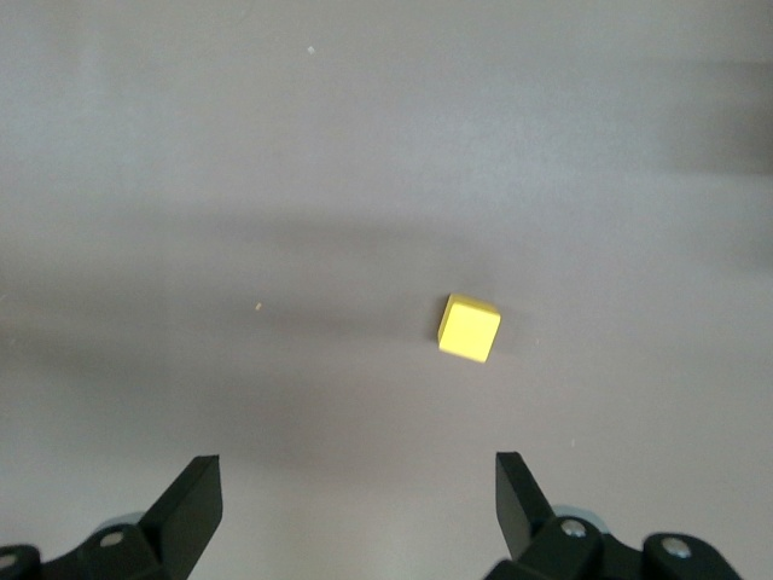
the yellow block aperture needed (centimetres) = 5.6
